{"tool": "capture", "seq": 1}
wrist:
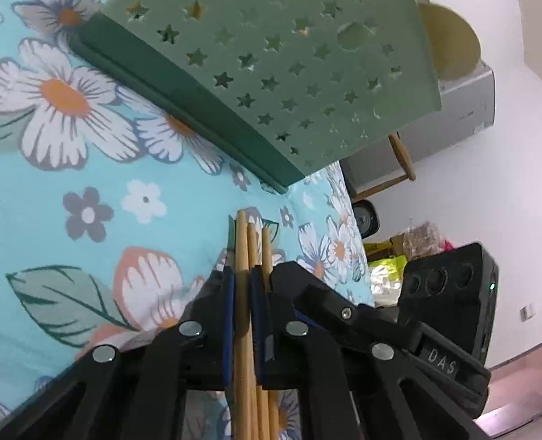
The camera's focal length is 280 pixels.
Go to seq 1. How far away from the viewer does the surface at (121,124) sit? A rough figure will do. The surface at (121,124) has a depth from the camera of 9 cm.
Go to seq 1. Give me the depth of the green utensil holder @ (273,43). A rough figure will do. The camera is separated from the green utensil holder @ (273,43) by 11 cm.
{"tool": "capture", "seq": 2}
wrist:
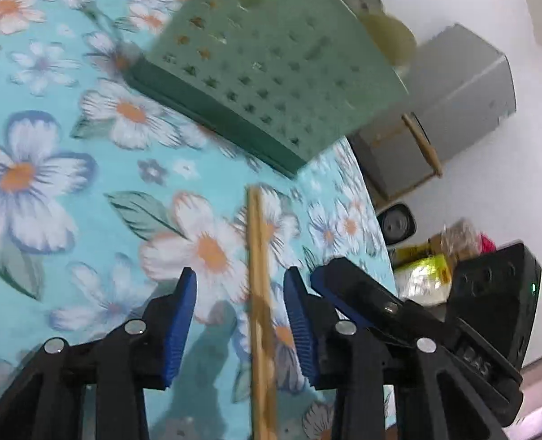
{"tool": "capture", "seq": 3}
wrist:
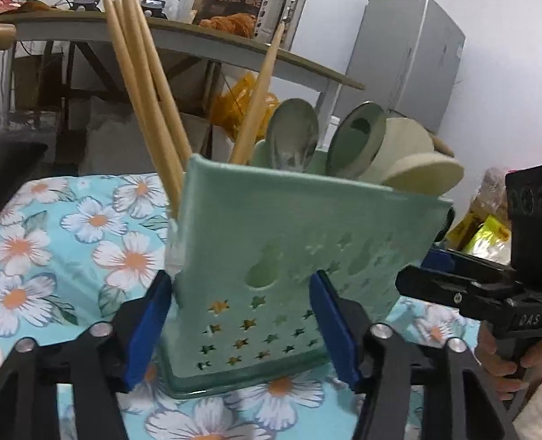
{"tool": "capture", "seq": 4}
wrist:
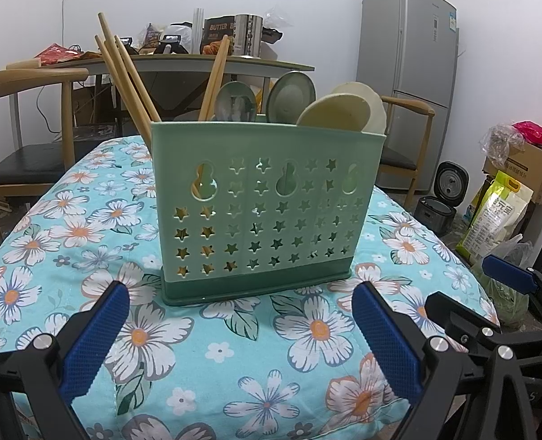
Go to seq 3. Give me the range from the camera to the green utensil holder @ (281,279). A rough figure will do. The camera sees the green utensil holder @ (281,279) at a depth of 12 cm.
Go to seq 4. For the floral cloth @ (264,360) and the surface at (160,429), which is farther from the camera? Given the floral cloth @ (264,360) and the surface at (160,429), the farther one from the lens is the floral cloth @ (264,360).
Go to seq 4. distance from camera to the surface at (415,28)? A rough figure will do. The distance from the camera to the surface at (415,28) is 136 cm.
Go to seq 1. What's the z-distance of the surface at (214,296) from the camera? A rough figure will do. The surface at (214,296) lies at roughly 9 cm from the camera.
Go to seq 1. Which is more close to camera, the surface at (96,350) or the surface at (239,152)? The surface at (96,350) and the surface at (239,152) differ in depth, and the closer of them is the surface at (96,350).
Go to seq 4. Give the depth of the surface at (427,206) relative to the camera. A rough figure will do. The depth of the surface at (427,206) is 144 cm.
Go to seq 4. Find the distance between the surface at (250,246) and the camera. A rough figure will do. From where the picture was taken, the surface at (250,246) is about 21 cm away.
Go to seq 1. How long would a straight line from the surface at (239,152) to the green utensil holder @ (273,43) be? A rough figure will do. The surface at (239,152) and the green utensil holder @ (273,43) are 7 cm apart.
